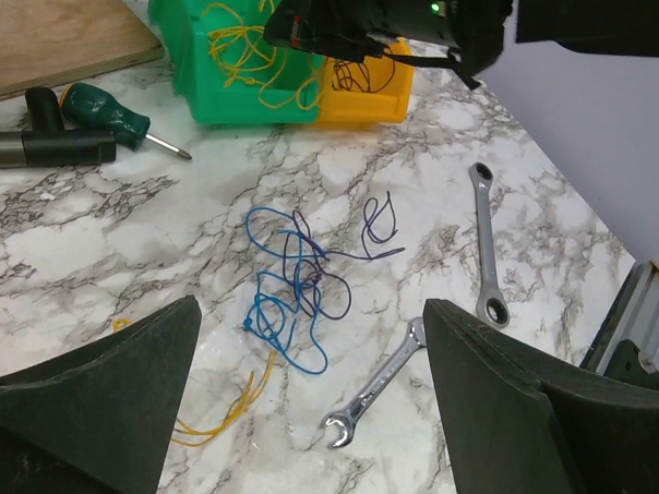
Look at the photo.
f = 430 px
In this picture, how far from the camera is the point at (580,488)? Measure in inches. Return JSON. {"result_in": 2.4}
camera to the point at (330,171) distance pls
Measure in inches. Return JSON. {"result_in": 17.2}
Which would the camera see as farther away: the point at (227,393) or the point at (122,418)? Return JSON. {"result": "point at (227,393)"}
Please determine how far apart the point at (374,336) and the point at (122,418) are. Measure in inches. Return JSON. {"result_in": 11.4}
Taking 4 inches as the threshold, is the point at (228,437) beyond it from the camera? Return JSON. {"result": true}
What distance separates the point at (374,336) from the camera? Measure in inches. Return JSON. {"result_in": 14.4}
Report the depth value at the point at (475,183). Measure in inches. Return JSON. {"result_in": 21.2}
